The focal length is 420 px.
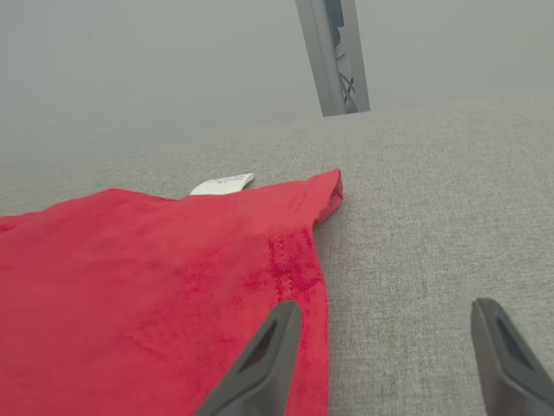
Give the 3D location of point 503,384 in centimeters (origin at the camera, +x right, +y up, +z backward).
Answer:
(4.2, -3.3, -6.9)

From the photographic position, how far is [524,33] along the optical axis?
539 millimetres

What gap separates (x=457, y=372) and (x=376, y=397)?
0.03 metres

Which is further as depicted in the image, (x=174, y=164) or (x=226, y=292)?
(x=174, y=164)

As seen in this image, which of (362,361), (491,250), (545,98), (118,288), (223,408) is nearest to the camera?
(223,408)

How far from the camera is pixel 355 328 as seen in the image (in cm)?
14.4

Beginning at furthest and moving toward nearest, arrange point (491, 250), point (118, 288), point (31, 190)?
1. point (31, 190)
2. point (118, 288)
3. point (491, 250)

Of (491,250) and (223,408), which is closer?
(223,408)

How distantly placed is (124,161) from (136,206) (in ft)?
0.37

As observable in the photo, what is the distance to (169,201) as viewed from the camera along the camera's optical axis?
0.786 ft

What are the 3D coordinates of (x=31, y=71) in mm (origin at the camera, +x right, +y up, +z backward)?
(-326, 180, -695)

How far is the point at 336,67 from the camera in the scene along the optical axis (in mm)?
623

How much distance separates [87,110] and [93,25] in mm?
120

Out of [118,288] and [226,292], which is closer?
[226,292]

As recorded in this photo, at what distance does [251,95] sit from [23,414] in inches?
21.80

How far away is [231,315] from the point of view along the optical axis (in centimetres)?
15.2

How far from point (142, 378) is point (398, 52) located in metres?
0.56

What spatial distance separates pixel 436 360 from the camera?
12.4cm

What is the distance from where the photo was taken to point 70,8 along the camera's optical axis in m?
0.64

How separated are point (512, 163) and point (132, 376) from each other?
0.20 meters

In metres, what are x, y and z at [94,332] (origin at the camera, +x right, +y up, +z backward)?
(-0.068, -0.047, -0.174)

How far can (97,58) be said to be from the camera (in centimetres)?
66.9

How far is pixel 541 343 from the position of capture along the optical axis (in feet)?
0.39
